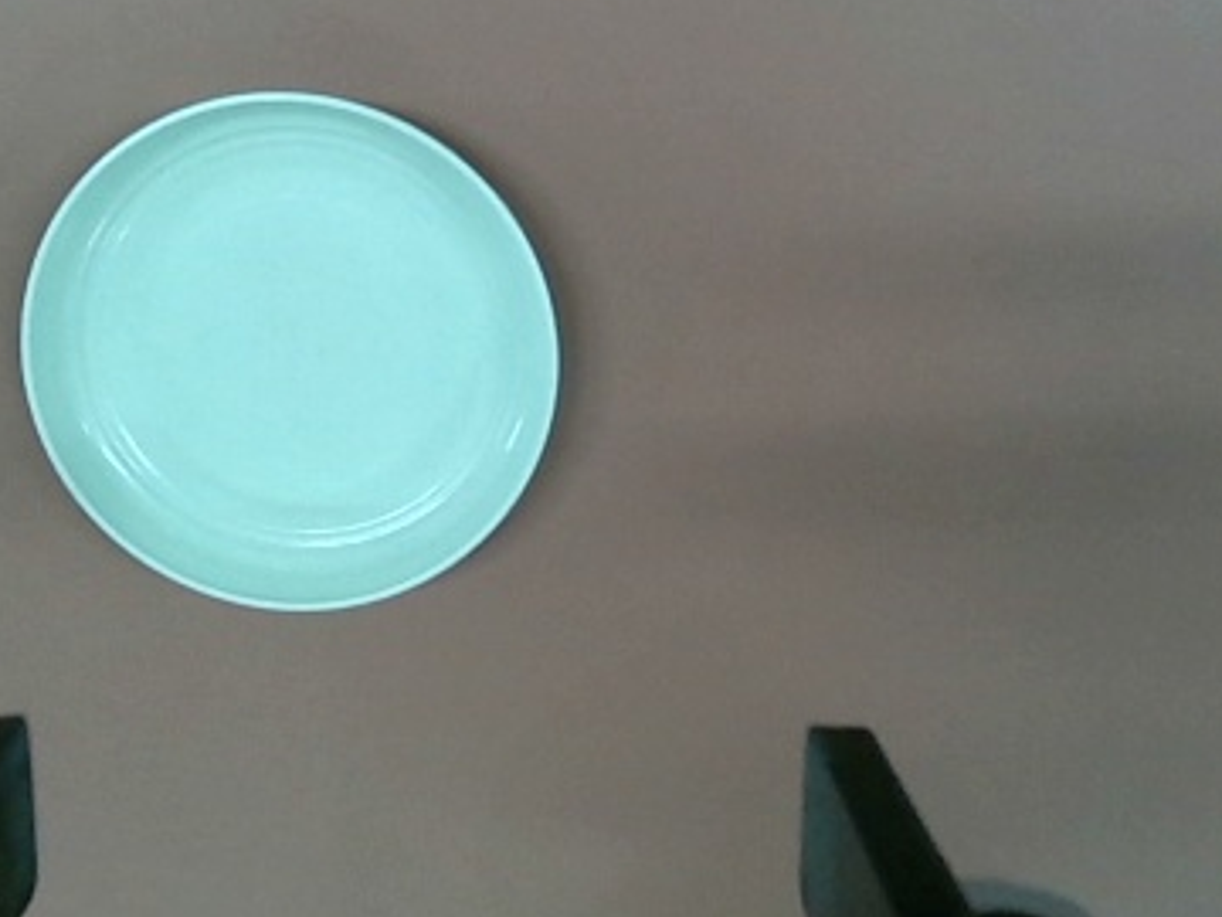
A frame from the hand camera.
For a 40 centimetres opening, is the blue plate @ (293,358) narrow enough? (yes/no)
Yes.
